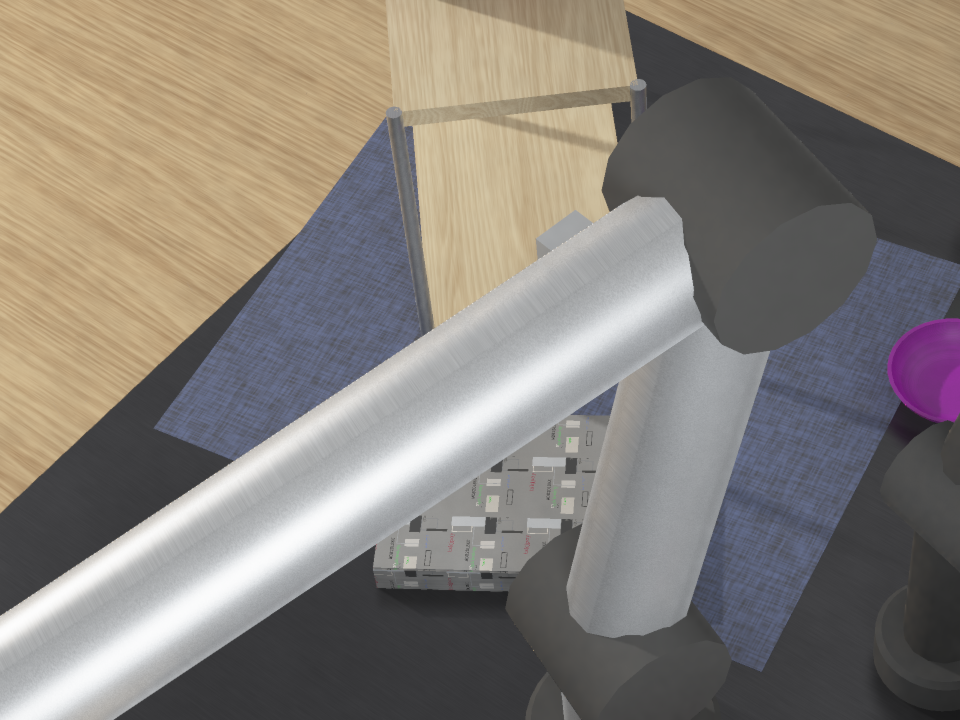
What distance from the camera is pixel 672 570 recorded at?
4.350ft

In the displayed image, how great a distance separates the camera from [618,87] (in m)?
1.536

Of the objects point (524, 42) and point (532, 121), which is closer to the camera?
point (524, 42)

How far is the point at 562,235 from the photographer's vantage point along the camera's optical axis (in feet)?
5.733

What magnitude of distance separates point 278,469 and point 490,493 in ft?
1.688

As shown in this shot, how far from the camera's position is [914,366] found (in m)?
1.704

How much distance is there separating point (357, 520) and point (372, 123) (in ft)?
7.078

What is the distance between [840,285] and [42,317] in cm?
204.9

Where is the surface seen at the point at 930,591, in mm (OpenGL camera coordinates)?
(286, -147, -1455)

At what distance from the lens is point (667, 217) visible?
3.774 ft

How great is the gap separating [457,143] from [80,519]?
446 millimetres

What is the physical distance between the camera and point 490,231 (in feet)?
5.945

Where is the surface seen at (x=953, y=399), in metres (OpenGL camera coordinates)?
(0.348, -0.029, -1.685)

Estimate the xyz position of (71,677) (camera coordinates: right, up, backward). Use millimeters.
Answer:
(-201, -156, -1125)

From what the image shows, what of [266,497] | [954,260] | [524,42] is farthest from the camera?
[954,260]

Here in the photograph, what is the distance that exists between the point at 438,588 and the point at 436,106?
0.342 meters

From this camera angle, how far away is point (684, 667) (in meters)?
1.378

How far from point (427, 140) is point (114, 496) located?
406mm

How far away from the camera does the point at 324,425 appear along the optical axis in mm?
1145

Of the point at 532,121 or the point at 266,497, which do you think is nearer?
the point at 266,497

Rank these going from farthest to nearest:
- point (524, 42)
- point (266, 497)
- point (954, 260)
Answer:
point (954, 260), point (524, 42), point (266, 497)

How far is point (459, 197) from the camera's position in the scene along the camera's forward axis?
1.838 m
